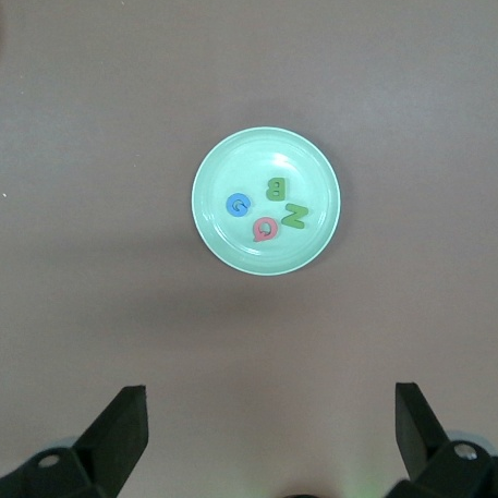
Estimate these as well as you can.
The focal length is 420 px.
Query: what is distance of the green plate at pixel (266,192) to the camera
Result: approx. 58.1 cm
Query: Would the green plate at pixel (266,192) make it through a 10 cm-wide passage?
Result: no
